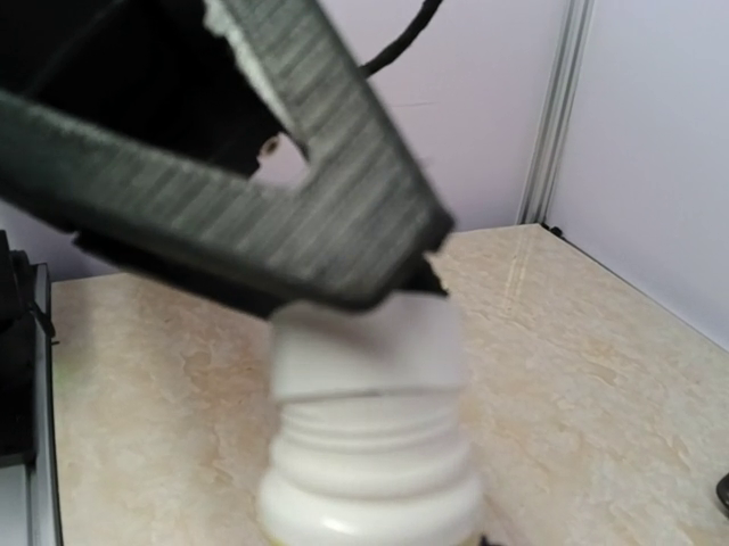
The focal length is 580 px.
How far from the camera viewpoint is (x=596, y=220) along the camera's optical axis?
0.849 metres

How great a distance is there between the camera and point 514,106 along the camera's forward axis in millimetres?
849

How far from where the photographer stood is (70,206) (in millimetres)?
59

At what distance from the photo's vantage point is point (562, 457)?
0.459 meters

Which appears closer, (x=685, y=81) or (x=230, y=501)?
(x=230, y=501)

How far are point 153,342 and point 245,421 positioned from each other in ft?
0.458

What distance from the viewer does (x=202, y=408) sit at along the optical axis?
46.9 centimetres

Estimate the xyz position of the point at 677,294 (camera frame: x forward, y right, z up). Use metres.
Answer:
(0.727, 0.431, -0.028)

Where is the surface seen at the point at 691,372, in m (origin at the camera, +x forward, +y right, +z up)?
(0.582, 0.367, -0.109)

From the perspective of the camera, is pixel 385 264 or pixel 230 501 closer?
pixel 385 264

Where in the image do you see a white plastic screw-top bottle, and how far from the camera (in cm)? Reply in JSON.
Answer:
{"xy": [370, 454], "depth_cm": 6.8}

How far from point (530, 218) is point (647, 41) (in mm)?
349

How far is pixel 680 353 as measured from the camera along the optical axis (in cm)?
61.5

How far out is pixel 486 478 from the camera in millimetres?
435

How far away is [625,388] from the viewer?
55.0 centimetres

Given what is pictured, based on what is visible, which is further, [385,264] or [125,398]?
[125,398]

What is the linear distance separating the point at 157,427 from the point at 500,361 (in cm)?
33.2

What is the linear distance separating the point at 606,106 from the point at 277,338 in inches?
33.44
